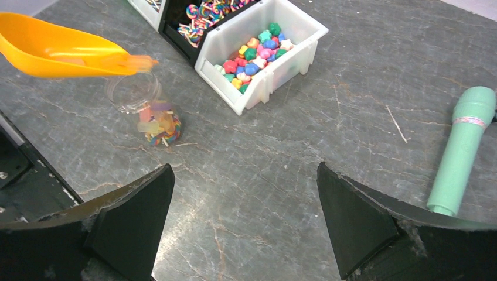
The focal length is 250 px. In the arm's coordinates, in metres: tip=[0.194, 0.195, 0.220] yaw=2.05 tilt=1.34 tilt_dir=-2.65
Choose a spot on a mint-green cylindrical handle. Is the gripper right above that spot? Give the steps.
Mint-green cylindrical handle: at (473, 114)
Where the gripper would land: (256, 223)
Offset right in the image ≈ 0.308 m
Offset up in the image ≈ 0.137 m
Image right, in the arm's axes = (cos(yaw), sin(yaw)) = (cos(2.05), sin(2.05)) = (-0.461, 0.887)
Image up, in the arm's axes = (-sin(yaw), cos(yaw)) = (-0.887, -0.461)
Move = offset right × image right + offset up × image up = 0.308 × (-0.461, 0.887) + 0.137 × (-0.887, -0.461) = (-0.264, 0.210) m
Target = tip + move = (0.194, 0.195) + (-0.264, 0.210) = (-0.070, 0.405) m
Length of the move = √((-0.264)² + 0.210²) = 0.337 m
Lined up (within 0.02 m)? 0.337 ≥ 0.02, so no
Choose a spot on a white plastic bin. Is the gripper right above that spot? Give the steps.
White plastic bin: at (302, 29)
Where the gripper would land: (256, 223)
Offset right in the image ≈ 0.082 m
Offset up in the image ≈ 0.293 m
Image right, in the arm's axes = (cos(yaw), sin(yaw)) = (cos(2.05), sin(2.05)) = (-0.461, 0.887)
Image up, in the arm's axes = (-sin(yaw), cos(yaw)) = (-0.887, -0.461)
Move = offset right × image right + offset up × image up = 0.082 × (-0.461, 0.887) + 0.293 × (-0.887, -0.461) = (-0.298, -0.062) m
Target = tip + move = (0.194, 0.195) + (-0.298, -0.062) = (-0.104, 0.133) m
Length of the move = √((-0.298)² + (-0.062)²) = 0.304 m
Lined up (within 0.02 m)? 0.304 ≥ 0.02, so no
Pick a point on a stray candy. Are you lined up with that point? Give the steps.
Stray candy: at (237, 82)
Where the gripper would land: (256, 223)
Offset right in the image ≈ -0.027 m
Offset up in the image ≈ 0.220 m
Image right, in the arm's axes = (cos(yaw), sin(yaw)) = (cos(2.05), sin(2.05)) = (-0.461, 0.887)
Image up, in the arm's axes = (-sin(yaw), cos(yaw)) = (-0.887, -0.461)
Move = offset right × image right + offset up × image up = -0.027 × (-0.461, 0.887) + 0.220 × (-0.887, -0.461) = (-0.183, -0.125) m
Target = tip + move = (0.194, 0.195) + (-0.183, -0.125) = (0.011, 0.070) m
Length of the move = √((-0.183)² + (-0.125)²) = 0.222 m
Lined up (within 0.02 m)? 0.222 ≥ 0.02, so no
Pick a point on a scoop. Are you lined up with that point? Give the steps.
Scoop: at (52, 51)
Where the gripper would land: (256, 223)
Offset right in the image ≈ -0.203 m
Offset up in the image ≈ 0.149 m
Image right, in the arm's axes = (cos(yaw), sin(yaw)) = (cos(2.05), sin(2.05)) = (-0.461, 0.887)
Image up, in the arm's axes = (-sin(yaw), cos(yaw)) = (-0.887, -0.461)
Move = offset right × image right + offset up × image up = -0.203 × (-0.461, 0.887) + 0.149 × (-0.887, -0.461) = (-0.039, -0.249) m
Target = tip + move = (0.194, 0.195) + (-0.039, -0.249) = (0.155, -0.054) m
Length of the move = √((-0.039)² + (-0.249)²) = 0.252 m
Lined up (within 0.02 m)? 0.252 ≥ 0.02, so no
